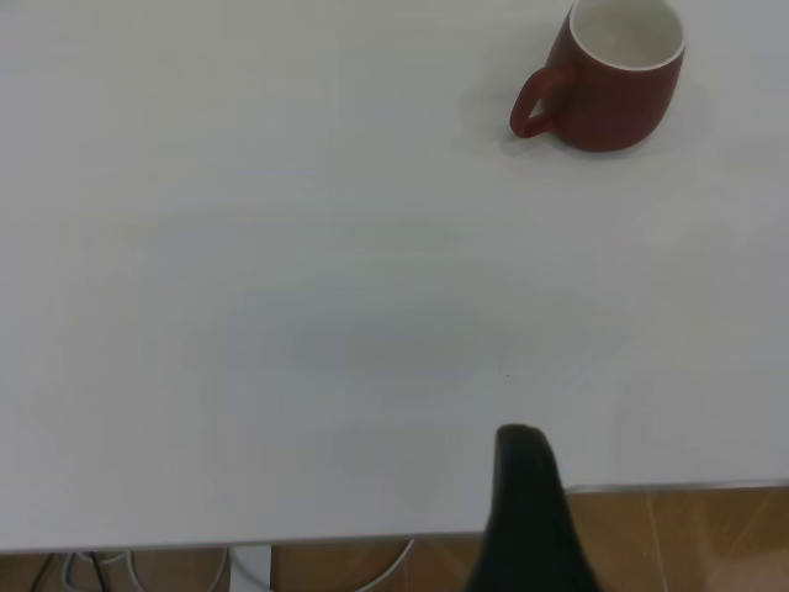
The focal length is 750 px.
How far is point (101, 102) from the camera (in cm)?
57.4
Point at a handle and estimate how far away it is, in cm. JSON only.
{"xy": [546, 80], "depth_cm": 49.0}
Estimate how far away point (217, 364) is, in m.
0.487
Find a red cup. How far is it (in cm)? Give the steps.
Location: (604, 86)
Edge pixels: (548, 60), (675, 85)
Apparent size = √((675 - 548)² + (85 - 60)²) = 129 px
True size ≈ 8.3 cm
Depth = focal length · true size / apparent size = 750 · 8.3 / 129 = 48.3 cm
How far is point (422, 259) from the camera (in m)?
0.521
